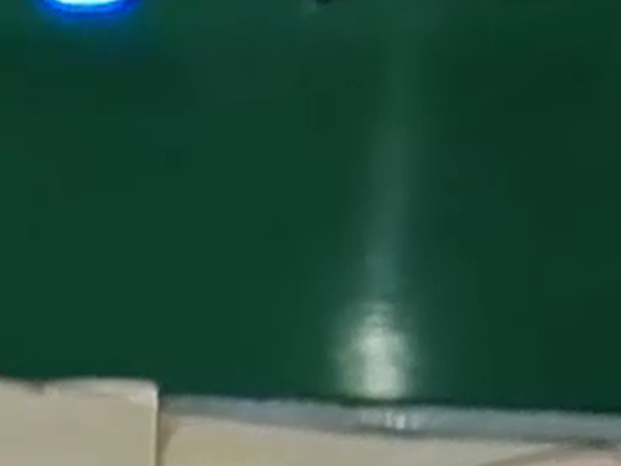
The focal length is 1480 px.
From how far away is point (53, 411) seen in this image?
469 millimetres

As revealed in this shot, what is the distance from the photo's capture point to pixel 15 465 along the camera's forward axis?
465 mm

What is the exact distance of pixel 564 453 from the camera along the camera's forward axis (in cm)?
41.2

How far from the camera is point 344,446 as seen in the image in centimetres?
47.4

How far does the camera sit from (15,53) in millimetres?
859

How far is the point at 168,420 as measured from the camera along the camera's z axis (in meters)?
0.466

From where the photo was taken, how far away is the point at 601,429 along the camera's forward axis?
1.644ft
